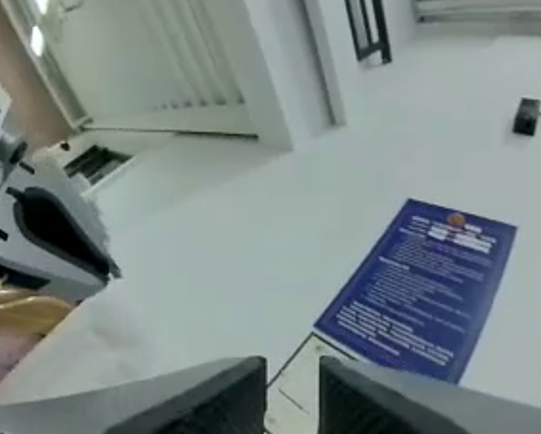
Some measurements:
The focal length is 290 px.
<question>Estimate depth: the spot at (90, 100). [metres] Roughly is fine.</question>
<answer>4.19 m.</answer>
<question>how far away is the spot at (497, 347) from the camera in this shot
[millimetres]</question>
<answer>406 mm.</answer>
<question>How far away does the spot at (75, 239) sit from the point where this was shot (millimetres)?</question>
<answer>212 mm.</answer>
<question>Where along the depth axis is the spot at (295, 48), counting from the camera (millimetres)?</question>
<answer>1116 mm.</answer>
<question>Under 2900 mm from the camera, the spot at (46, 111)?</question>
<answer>No.</answer>
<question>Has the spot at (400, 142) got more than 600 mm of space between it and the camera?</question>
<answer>Yes.</answer>
